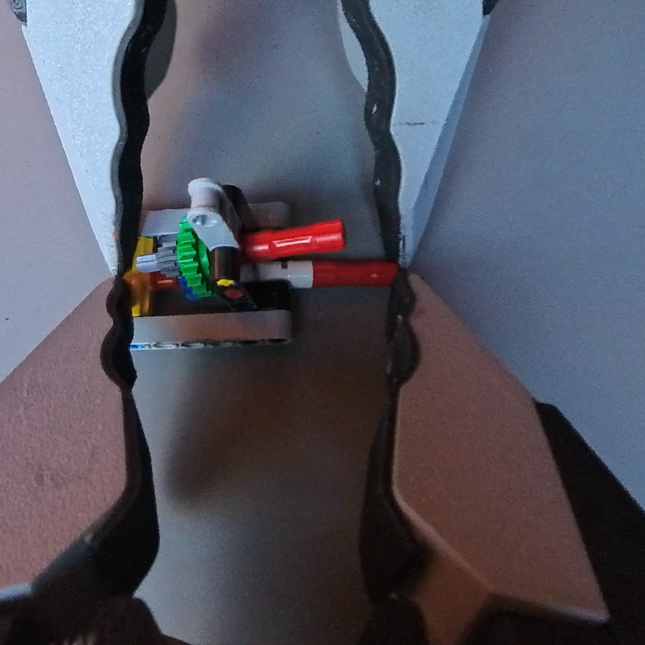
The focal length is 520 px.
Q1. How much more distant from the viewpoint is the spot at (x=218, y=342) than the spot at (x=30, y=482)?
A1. 6.9cm

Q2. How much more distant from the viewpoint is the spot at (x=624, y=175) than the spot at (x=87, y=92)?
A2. 5.6cm

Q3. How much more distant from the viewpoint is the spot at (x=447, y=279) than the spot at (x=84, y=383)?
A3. 6.8cm

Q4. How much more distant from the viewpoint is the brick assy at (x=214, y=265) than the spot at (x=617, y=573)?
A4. 5.5cm

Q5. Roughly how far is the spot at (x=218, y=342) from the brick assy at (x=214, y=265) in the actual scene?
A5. 2.5cm

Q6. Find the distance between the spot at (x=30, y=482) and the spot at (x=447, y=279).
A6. 12.1cm

